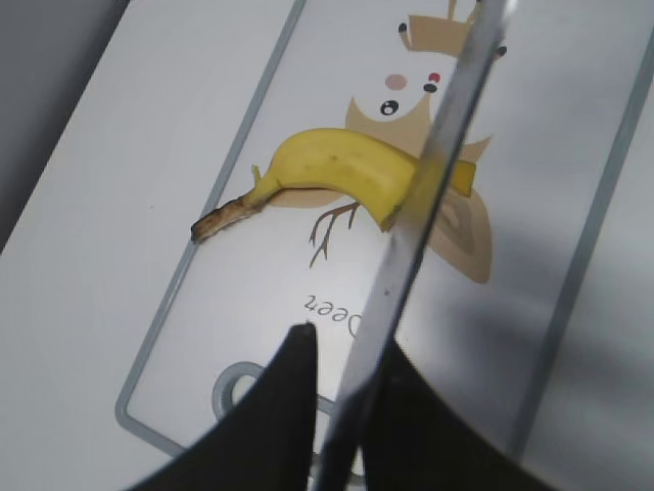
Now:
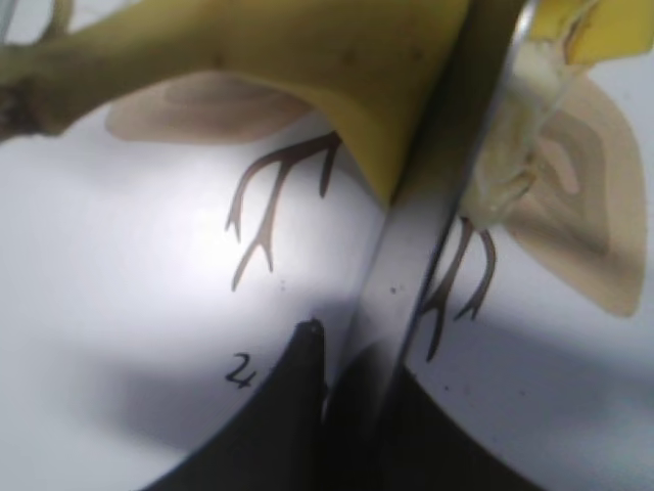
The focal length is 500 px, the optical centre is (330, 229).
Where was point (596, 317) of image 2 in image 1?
[470, 284]
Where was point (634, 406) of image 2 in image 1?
[492, 329]
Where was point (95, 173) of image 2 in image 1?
[261, 219]
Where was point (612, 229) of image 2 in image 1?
[475, 244]
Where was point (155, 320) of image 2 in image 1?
[278, 279]
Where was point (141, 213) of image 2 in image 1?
[277, 235]
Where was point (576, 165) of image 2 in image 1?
[457, 215]
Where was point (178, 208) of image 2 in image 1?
[291, 233]
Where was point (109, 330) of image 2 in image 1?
[260, 283]
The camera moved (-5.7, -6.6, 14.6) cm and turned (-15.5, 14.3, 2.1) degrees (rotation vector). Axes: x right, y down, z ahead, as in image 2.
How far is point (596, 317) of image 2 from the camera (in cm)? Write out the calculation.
Match in image 1: (470, 284)
Lens distortion: small
With the camera's turn undone = (470, 284) rotated by (15.5, -14.3, -2.1) degrees = (341, 145)
Disparity in x = 341 - 596 = -255 px
Pixels from centre = 341 - 330 = 11 px
Depth = (focal length · move right - pixels from centre · move ahead) / disparity = (500 · (-5.7) - 11 · 14.6) / (-255) = (-2850 - 160.6) / (-255) = -3010.6 / (-255) = 11.8 cm
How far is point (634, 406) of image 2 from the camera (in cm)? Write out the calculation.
Match in image 1: (492, 329)
Lens distortion: small
With the camera's turn undone = (492, 329) rotated by (15.5, -14.3, -2.1) degrees = (361, 187)
Disparity in x = 361 - 634 = -273 px
Pixels from centre = 361 - 330 = 31 px
Depth = (focal length · move right - pixels from centre · move ahead) / disparity = (500 · (-5.7) - 31 · 14.6) / (-273) = (-2850 - 452.6) / (-273) = -3302.6 / (-273) = 12.1 cm
